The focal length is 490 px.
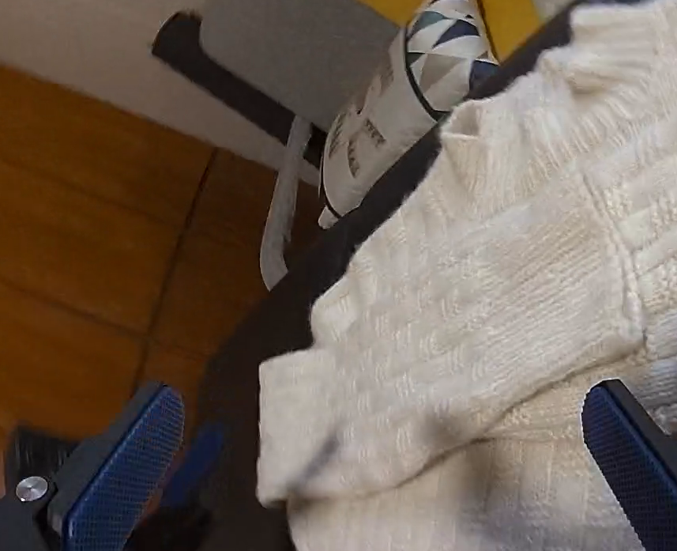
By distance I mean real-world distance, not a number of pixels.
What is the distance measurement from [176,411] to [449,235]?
7.90 inches

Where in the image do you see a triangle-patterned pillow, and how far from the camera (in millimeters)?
(443, 50), 673 millimeters

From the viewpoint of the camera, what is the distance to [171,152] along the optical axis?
1.59 meters

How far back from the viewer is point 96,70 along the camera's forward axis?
4.671 ft

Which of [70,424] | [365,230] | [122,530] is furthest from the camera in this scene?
[70,424]

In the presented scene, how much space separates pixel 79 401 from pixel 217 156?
96.4 centimetres

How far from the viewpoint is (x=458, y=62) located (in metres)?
0.65

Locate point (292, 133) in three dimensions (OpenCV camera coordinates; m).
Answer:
(-0.117, -0.348, 1.167)

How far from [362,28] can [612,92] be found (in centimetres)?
85.8

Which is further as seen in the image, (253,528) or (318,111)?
(318,111)

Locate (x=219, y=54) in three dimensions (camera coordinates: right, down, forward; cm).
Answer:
(-31.1, -55.1, 111.5)

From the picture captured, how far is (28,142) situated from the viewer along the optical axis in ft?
4.40

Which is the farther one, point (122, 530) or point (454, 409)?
point (454, 409)

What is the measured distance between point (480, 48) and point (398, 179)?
37.9 cm

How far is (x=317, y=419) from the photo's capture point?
31.3 cm

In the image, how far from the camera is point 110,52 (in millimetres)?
1359

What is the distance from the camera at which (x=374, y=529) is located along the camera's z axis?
241mm

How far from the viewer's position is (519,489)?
6.55 inches
